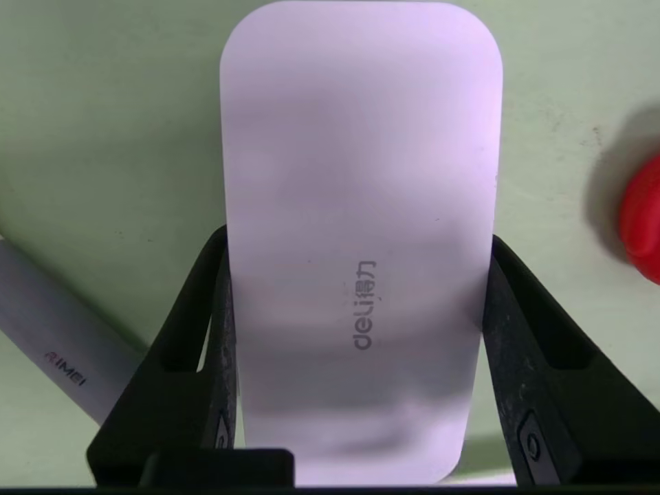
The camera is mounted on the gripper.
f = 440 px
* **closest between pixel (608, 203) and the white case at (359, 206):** the white case at (359, 206)
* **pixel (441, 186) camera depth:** 11 cm
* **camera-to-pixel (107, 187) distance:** 13 cm
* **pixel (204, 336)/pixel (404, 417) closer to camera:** pixel (204, 336)
